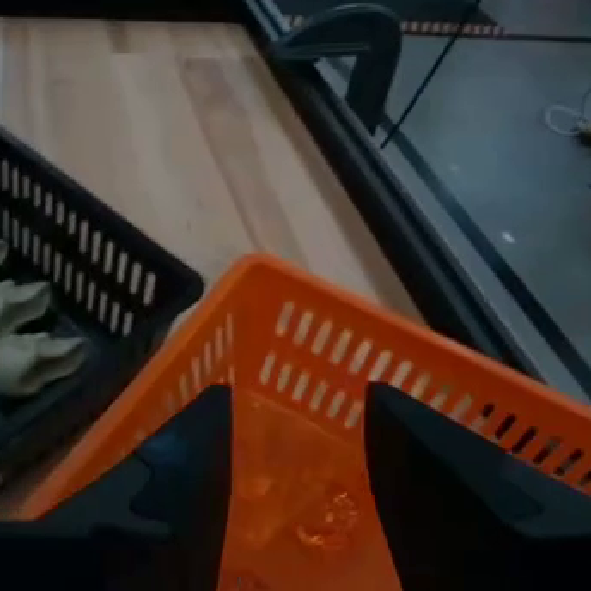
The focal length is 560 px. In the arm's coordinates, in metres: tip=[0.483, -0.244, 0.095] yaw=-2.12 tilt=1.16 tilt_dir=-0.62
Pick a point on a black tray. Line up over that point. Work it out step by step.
Black tray: pixel (69, 258)
Going straight down, the gripper lands at: (228, 578)
Error right in the image ≈ -0.069 m
Error up in the image ≈ 0.103 m
Image right, in the arm's axes = (cos(yaw), sin(yaw)) = (cos(-2.12), sin(-2.12)) = (-0.522, -0.853)
Image up, in the arm's axes = (-sin(yaw), cos(yaw)) = (0.853, -0.522)
Move = error right × image right + error up × image up = -0.069 × (-0.522, -0.853) + 0.103 × (0.853, -0.522) = (0.124, 0.005) m
New position = tip + move = (0.483, -0.244) + (0.124, 0.005) = (0.607, -0.239) m
Length of the move = √(0.124² + 0.005²) = 0.124 m
Lined up already (within 0.02 m)? 0.124 ≥ 0.02, so no
